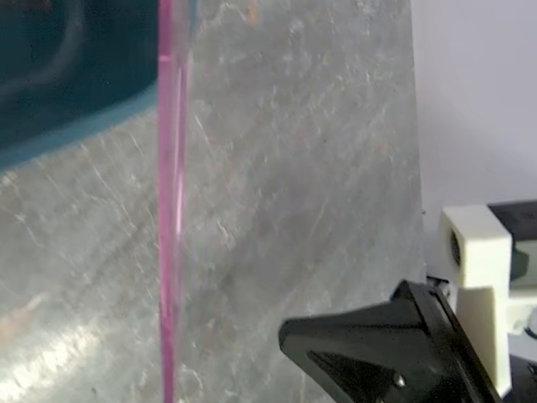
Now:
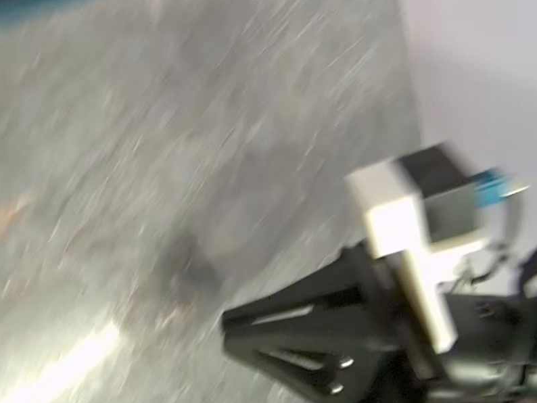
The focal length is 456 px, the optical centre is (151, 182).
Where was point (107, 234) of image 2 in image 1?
[120, 326]
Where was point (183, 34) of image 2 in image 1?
[212, 103]
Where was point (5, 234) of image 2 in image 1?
[15, 339]
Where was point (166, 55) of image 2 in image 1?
[194, 127]
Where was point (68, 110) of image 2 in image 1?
[91, 194]
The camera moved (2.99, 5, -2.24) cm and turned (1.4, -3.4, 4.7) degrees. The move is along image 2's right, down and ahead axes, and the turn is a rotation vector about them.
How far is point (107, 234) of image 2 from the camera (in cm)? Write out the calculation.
In image 1: (120, 326)
Lens distortion: small, but non-square pixels can throw off triangulation
Estimated depth ≈ 26.3 cm
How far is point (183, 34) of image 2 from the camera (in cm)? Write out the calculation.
In image 1: (212, 103)
Lens distortion: small, but non-square pixels can throw off triangulation
Estimated depth ≈ 30.6 cm
